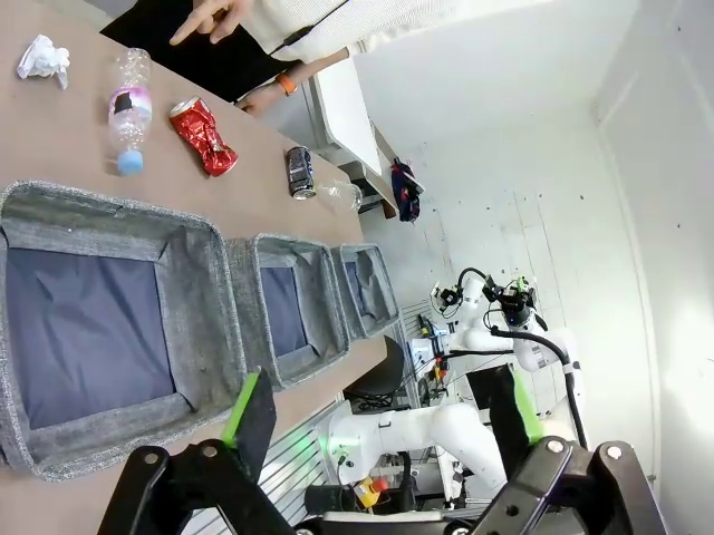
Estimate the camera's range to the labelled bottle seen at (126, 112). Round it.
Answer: 39 cm
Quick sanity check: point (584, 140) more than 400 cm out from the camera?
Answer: no
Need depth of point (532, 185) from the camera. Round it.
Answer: 339 cm
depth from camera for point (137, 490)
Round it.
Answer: 8 cm
